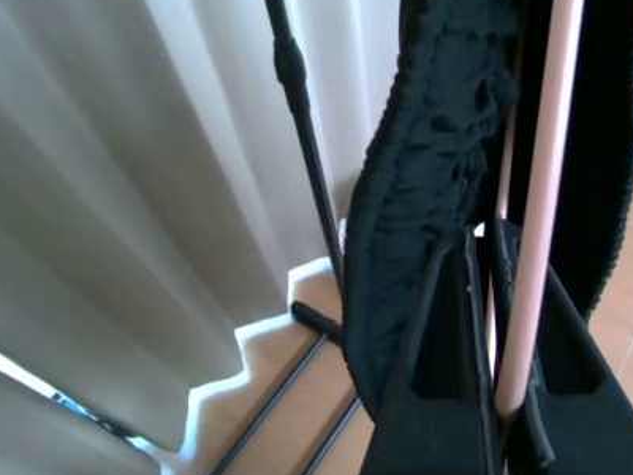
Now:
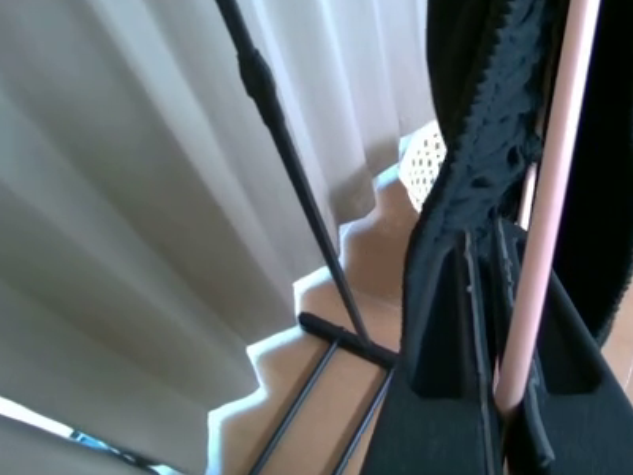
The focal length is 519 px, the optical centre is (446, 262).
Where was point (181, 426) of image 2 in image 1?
[163, 400]
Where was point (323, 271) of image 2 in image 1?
[321, 262]
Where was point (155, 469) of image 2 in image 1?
[131, 440]
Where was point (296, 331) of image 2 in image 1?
[287, 319]
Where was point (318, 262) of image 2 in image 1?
[318, 252]
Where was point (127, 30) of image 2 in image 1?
[163, 3]
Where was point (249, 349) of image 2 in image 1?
[237, 331]
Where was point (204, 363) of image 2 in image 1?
[194, 339]
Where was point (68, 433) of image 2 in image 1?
[51, 393]
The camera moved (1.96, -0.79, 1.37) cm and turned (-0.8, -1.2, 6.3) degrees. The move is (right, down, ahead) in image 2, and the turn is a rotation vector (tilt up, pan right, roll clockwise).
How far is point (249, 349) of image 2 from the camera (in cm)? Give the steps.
Same point in image 1: (237, 331)
Lens distortion: small
Without the rotation = (237, 331) rotated by (0.8, 1.2, -6.3) degrees = (258, 345)
Parallax in x = 258 - 249 = 9 px, too small to triangulate
Depth by eye ≈ 121.7 cm
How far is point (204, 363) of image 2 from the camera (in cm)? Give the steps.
Same point in image 1: (194, 339)
Lens distortion: small
Without the rotation = (194, 339) rotated by (0.8, 1.2, -6.3) degrees = (217, 357)
Parallax in x = 217 - 204 = 13 px
Pixels from centre = 217 - 446 = -229 px
Depth = (focal length × move right - pixels from centre × move ahead) / parallax = (519 × 1.96 - (-229) × 1.37) / 13 = (1017.24 - (-313.73)) / 13 = 1330.97 / 13 = 102.4 cm
